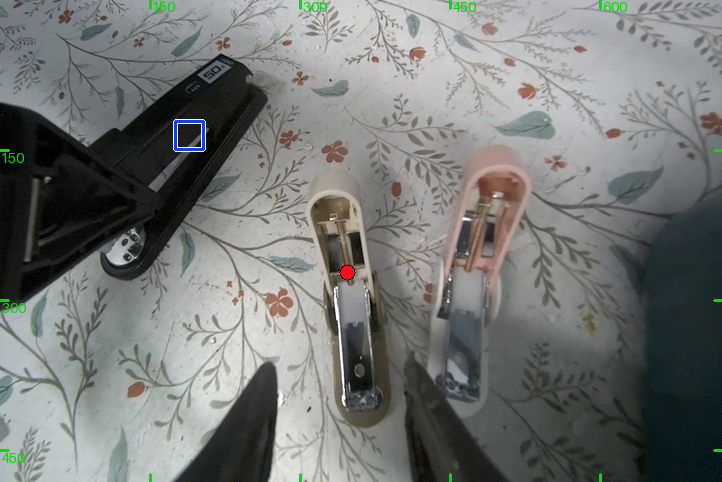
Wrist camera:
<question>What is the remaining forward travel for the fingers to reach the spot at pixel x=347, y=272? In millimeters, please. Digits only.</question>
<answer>53</answer>
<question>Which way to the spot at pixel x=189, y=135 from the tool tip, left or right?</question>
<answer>left</answer>
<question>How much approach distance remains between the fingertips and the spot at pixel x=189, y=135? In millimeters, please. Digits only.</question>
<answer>119</answer>
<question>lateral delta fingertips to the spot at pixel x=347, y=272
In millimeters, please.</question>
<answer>right: 4</answer>
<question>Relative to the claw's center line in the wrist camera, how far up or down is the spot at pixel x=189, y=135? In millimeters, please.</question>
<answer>up: 44</answer>
